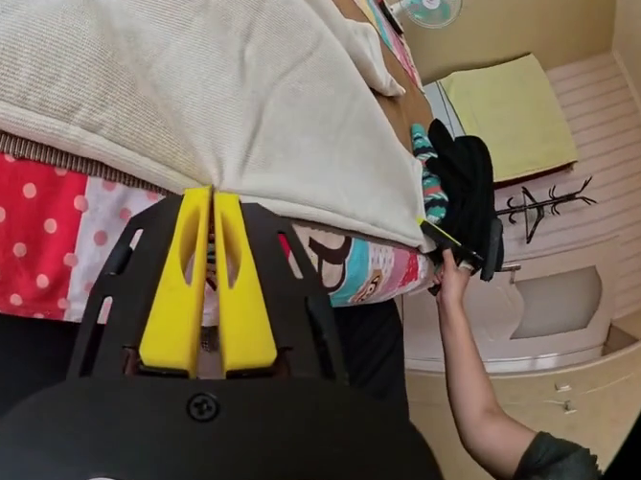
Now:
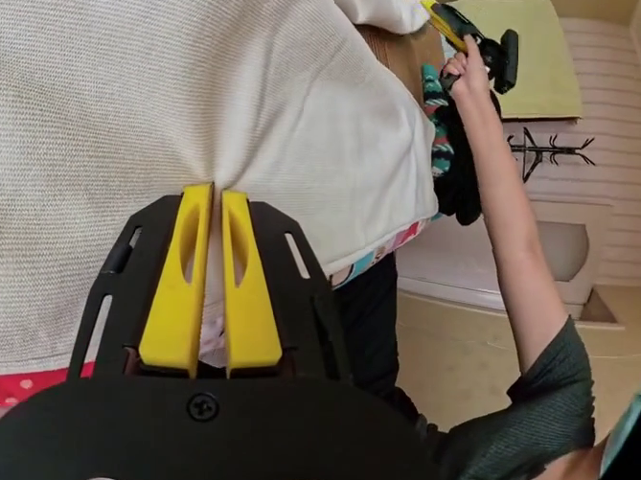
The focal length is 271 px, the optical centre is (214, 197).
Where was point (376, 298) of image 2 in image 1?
[380, 350]
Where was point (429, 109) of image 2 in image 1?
[420, 162]
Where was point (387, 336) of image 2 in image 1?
[395, 392]
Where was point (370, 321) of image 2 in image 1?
[375, 374]
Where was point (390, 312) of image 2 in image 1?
[397, 366]
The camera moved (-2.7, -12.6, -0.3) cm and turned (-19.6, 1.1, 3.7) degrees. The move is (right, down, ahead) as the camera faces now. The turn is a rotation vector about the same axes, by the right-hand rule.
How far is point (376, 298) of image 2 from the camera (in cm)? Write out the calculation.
Same point in image 1: (380, 350)
Lens distortion: too large to triangulate
Estimated depth ≈ 62.5 cm
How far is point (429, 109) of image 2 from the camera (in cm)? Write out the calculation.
Same point in image 1: (420, 162)
Lens distortion: too large to triangulate
Estimated depth ≈ 66.3 cm
